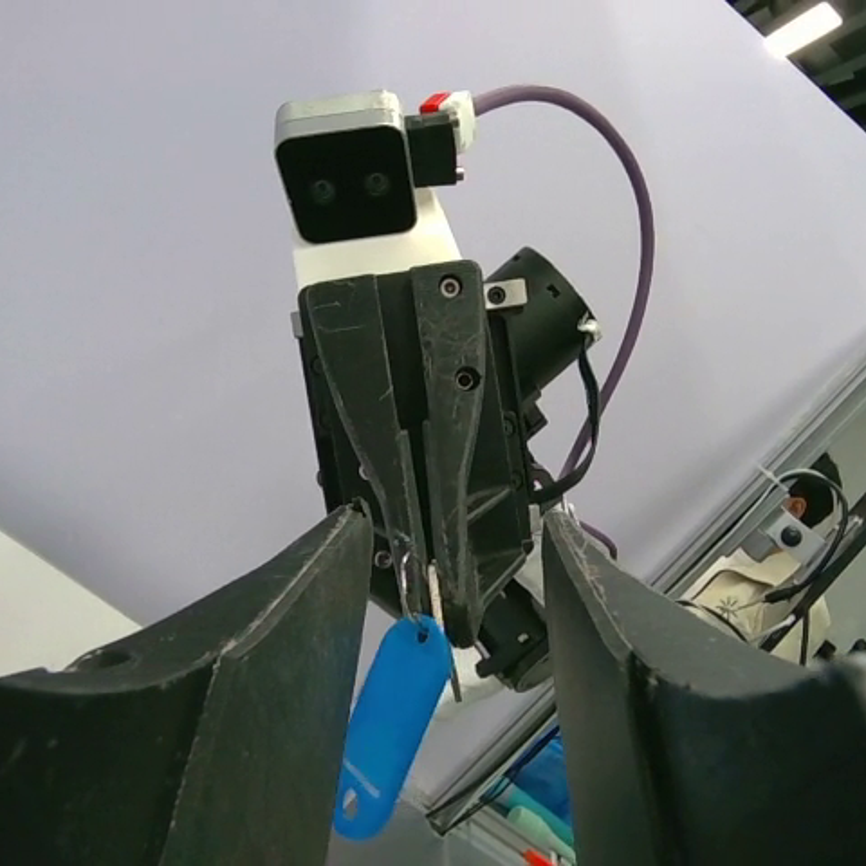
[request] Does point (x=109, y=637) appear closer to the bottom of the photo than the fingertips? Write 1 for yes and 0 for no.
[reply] 1
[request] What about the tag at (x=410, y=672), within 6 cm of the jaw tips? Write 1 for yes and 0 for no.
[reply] 1
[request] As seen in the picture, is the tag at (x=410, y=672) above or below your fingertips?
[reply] below
